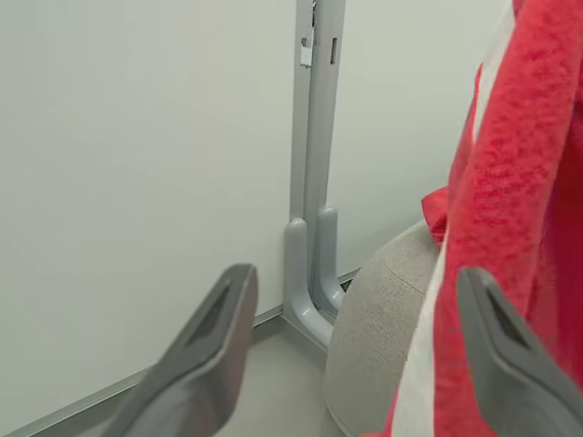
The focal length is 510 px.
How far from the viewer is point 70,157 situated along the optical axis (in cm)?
54.4

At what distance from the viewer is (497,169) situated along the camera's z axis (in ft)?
0.45

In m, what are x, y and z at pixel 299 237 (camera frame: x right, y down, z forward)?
(0.014, 0.030, 0.795)

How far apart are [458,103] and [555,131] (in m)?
0.88

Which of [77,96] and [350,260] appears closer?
[77,96]

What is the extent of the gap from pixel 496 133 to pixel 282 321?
2.661 ft

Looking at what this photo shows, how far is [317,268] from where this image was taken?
85.8cm

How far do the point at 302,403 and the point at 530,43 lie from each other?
2.302 ft

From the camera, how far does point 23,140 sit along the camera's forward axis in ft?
1.67

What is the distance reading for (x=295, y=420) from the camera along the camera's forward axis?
0.72 metres

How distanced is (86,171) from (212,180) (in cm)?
16.0

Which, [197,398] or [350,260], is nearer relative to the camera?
[197,398]

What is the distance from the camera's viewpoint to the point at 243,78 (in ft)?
2.10

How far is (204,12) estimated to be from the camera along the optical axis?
0.58 metres

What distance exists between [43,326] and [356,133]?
517 millimetres

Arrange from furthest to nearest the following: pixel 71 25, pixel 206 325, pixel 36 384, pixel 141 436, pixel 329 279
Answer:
pixel 329 279 → pixel 36 384 → pixel 71 25 → pixel 206 325 → pixel 141 436

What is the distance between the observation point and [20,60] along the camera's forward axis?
0.48 m

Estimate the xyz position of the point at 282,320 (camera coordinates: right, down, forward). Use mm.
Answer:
(-14, 188, 918)

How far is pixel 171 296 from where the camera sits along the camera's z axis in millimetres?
697

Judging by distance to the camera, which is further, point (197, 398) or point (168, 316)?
point (168, 316)

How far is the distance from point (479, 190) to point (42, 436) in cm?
74.3

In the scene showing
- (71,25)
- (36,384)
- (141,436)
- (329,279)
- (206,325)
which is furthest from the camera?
(329,279)

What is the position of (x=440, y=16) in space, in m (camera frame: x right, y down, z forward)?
(0.249, -0.335, 0.829)
